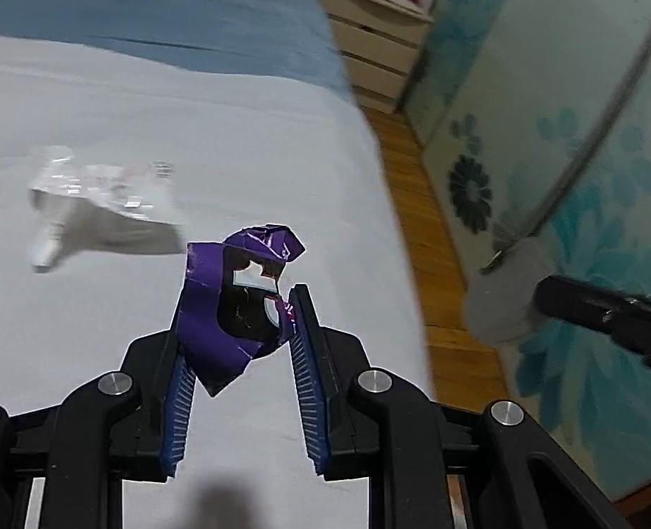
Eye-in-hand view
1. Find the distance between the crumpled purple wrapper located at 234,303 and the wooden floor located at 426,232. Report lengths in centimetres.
139.3 centimetres
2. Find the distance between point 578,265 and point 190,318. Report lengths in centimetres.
107.8 centimetres
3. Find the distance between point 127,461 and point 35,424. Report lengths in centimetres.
2.2 centimetres
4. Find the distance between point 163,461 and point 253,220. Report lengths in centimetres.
32.8 centimetres
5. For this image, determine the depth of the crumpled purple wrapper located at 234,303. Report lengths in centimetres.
10.2 centimetres
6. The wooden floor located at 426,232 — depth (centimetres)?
144.3 centimetres
